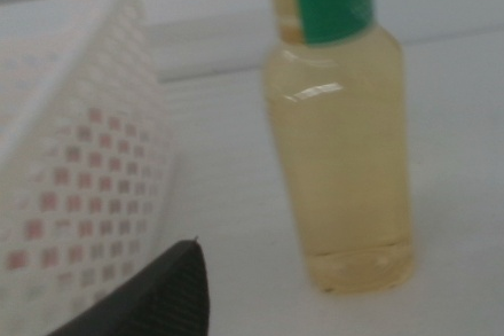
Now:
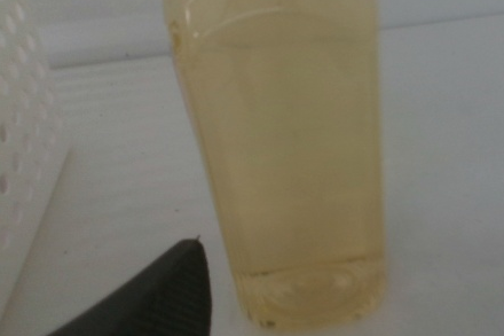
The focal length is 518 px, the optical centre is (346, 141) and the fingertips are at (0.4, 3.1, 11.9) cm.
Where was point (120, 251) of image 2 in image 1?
[221, 236]
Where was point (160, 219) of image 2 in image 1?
[249, 211]
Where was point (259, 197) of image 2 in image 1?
[321, 197]
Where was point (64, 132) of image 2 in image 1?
[172, 140]
